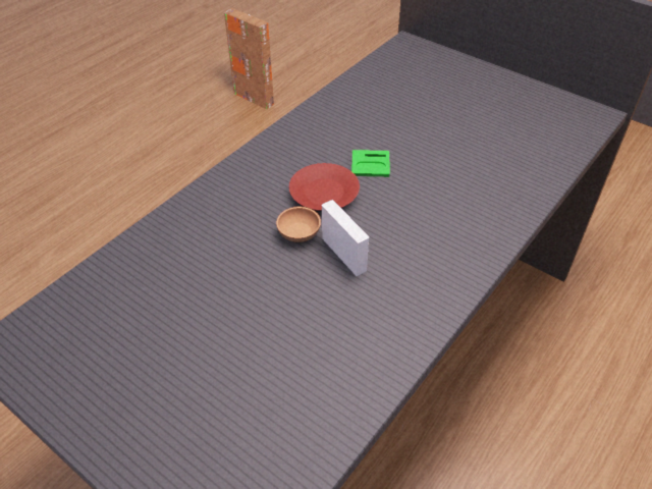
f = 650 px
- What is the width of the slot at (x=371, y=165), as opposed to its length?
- 0.028 m
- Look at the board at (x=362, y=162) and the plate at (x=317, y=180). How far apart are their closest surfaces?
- 0.012 m
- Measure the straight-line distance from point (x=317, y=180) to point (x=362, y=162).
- 0.110 m
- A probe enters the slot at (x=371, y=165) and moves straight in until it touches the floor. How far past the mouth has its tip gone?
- 0.005 m
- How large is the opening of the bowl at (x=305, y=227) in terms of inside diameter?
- 0.077 m
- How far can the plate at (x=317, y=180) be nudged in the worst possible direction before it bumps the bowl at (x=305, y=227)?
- 0.014 m
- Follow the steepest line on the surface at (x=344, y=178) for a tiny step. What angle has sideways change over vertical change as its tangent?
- 63 deg
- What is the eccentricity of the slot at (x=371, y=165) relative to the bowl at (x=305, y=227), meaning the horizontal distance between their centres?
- 0.240 m
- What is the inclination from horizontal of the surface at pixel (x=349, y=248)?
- 90 deg
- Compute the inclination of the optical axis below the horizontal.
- 47 deg
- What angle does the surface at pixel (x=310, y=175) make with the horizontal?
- 27 deg
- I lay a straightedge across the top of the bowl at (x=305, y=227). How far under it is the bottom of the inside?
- 0.025 m
